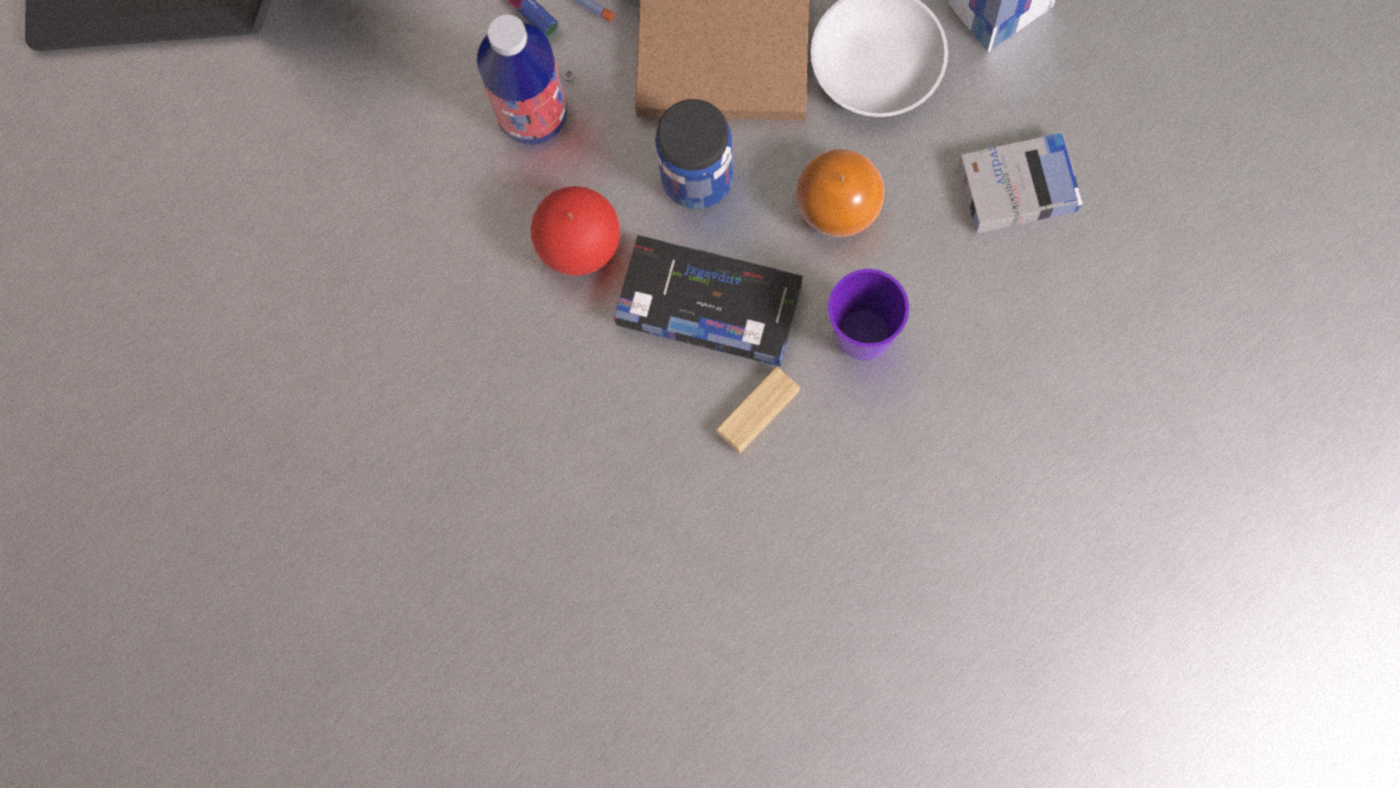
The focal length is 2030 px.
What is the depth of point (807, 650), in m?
1.703
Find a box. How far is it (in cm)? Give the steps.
Location: (1019, 182)
Edges: (966, 194), (1073, 170)
Size in the image = sqrt((1073 - 966)^2 + (194 - 170)^2) = 110 px
Physical size ≈ 9.6 cm
Depth = focal length * physical size / size in the image = 2030 * 9.6 / 110 = 177.2 cm
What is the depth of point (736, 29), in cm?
180.2
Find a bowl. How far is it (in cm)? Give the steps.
Location: (879, 55)
Edges: (811, 58), (947, 58)
Size in the image = 947 - 811 = 136 px
Physical size ≈ 12.0 cm
Depth = focal length * physical size / size in the image = 2030 * 12.0 / 136 = 179.1 cm
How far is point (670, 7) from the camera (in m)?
1.809
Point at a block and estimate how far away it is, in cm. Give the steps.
Location: (758, 409)
Edges: (727, 442), (789, 377)
Size in the image = sqrt((789 - 727)^2 + (442 - 377)^2) = 90 px
Physical size ≈ 7.7 cm
Depth = focal length * physical size / size in the image = 2030 * 7.7 / 90 = 173.7 cm
